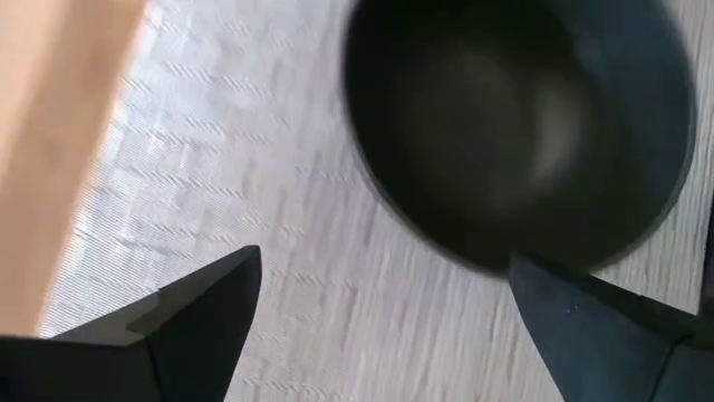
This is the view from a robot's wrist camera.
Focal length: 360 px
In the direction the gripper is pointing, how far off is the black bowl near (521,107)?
103 millimeters

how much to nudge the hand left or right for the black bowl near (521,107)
right by 76 millimeters

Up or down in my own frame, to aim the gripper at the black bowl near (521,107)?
up

